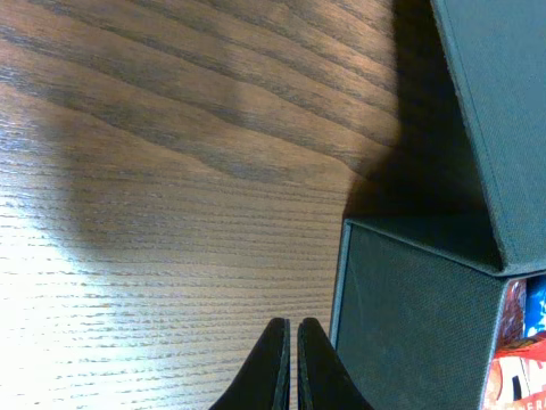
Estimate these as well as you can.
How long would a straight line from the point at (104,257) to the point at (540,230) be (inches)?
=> It's about 6 inches.
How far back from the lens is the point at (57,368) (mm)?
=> Looks like 137 millimetres.
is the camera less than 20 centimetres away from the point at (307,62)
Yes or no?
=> Yes
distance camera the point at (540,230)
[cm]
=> Roughly 12 centimetres.
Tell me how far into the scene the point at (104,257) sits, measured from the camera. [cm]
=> About 14 centimetres.
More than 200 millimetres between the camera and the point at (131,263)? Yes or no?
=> No
